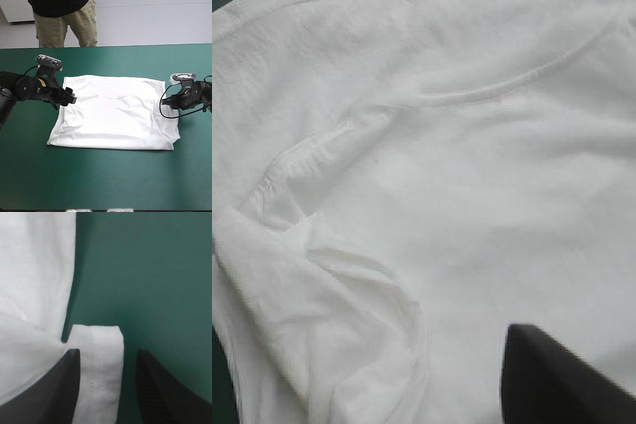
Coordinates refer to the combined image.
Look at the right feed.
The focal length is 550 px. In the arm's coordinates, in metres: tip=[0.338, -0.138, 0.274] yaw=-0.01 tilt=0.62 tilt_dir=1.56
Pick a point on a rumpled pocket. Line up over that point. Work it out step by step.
Rumpled pocket: at (333, 347)
Spot straight below the gripper: (355, 363)
Offset right in the picture ≈ -0.010 m
Offset up in the picture ≈ 0.007 m
Picture right, in the arm's axes = (cos(yaw), sin(yaw)) = (cos(-0.01), sin(-0.01)) = (1.000, -0.010)
Picture up, in the arm's axes = (-sin(yaw), cos(yaw)) = (0.010, 1.000)
Move = offset right × picture right + offset up × picture up = -0.010 × (1.000, -0.010) + 0.007 × (0.010, 1.000) = (-0.010, 0.007) m
New position = tip + move = (0.338, -0.138) + (-0.010, 0.007) = (0.328, -0.131) m
Distance to move = √((-0.010)² + 0.007²) = 0.012 m
Already lined up (within 0.02 m)? 0.012 < 0.02, so yes
